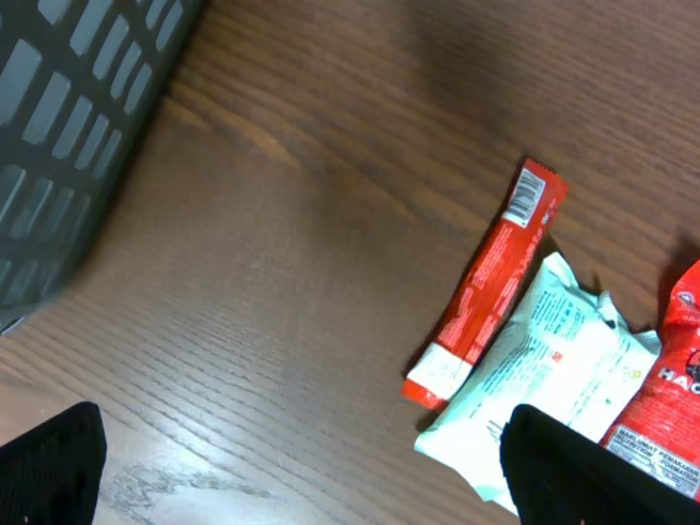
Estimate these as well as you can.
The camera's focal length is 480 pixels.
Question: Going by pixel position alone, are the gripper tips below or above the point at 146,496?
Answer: above

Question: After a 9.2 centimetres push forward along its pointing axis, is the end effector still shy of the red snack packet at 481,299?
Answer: yep

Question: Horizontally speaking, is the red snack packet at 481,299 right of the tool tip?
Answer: yep

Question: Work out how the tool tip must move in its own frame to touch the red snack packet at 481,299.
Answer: right by 10.4 centimetres, down by 6.5 centimetres and forward by 16.2 centimetres

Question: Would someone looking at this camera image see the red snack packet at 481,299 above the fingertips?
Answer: yep

